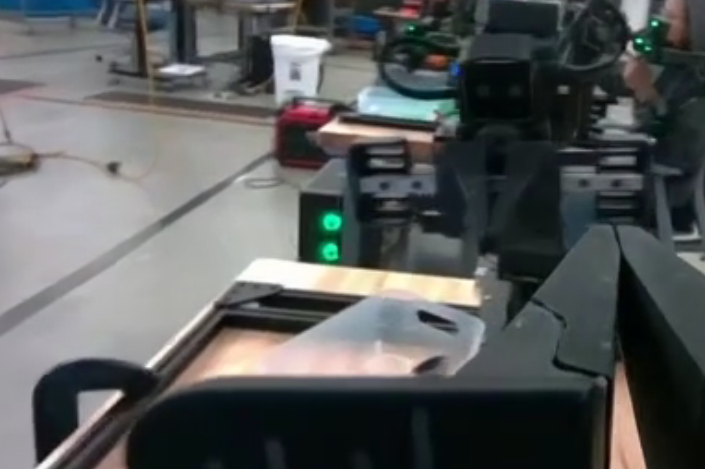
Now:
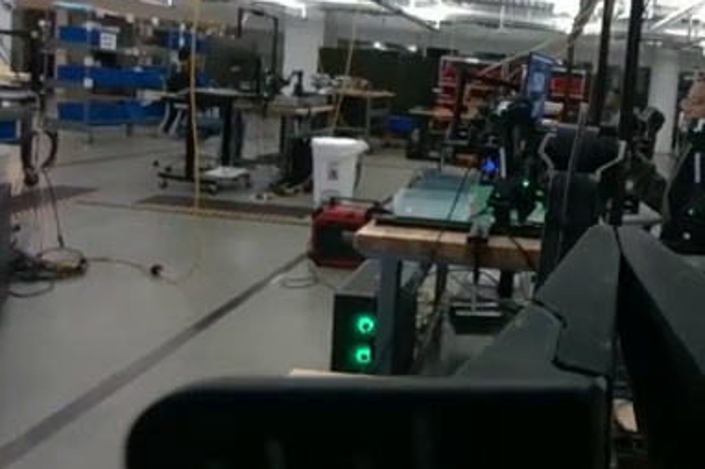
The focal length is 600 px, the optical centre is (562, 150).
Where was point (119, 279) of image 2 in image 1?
[74, 176]
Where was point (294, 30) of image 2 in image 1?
out of view
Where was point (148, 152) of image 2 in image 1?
[95, 46]
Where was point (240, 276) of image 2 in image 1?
[203, 175]
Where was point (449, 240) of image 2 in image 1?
[415, 139]
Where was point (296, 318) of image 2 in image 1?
[262, 217]
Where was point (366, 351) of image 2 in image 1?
[333, 248]
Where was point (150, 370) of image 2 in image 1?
[115, 264]
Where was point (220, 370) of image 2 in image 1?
[187, 265]
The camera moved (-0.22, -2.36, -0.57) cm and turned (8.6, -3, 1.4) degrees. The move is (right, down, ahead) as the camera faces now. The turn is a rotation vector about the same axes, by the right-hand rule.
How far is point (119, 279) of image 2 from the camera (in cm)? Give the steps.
Same point in image 1: (74, 176)
Lens distortion: too large to triangulate
Depth by eye ≈ 335.4 cm
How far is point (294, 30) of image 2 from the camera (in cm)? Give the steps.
Same point in image 1: out of view, so can't triangulate
Depth by eye ≈ 550.8 cm
